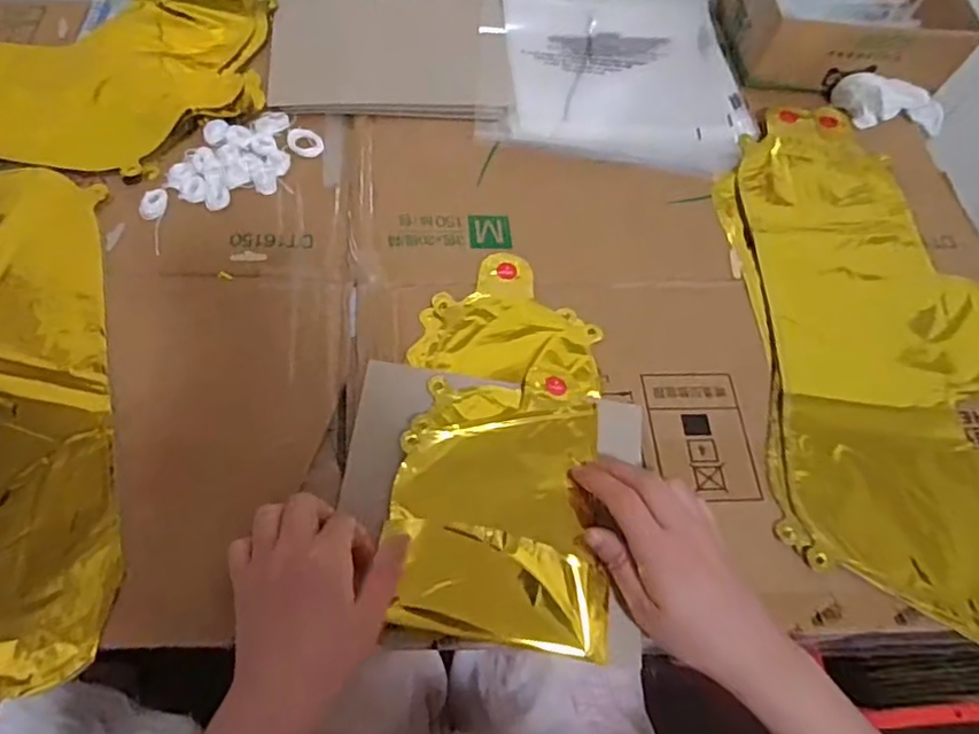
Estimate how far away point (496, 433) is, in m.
0.439
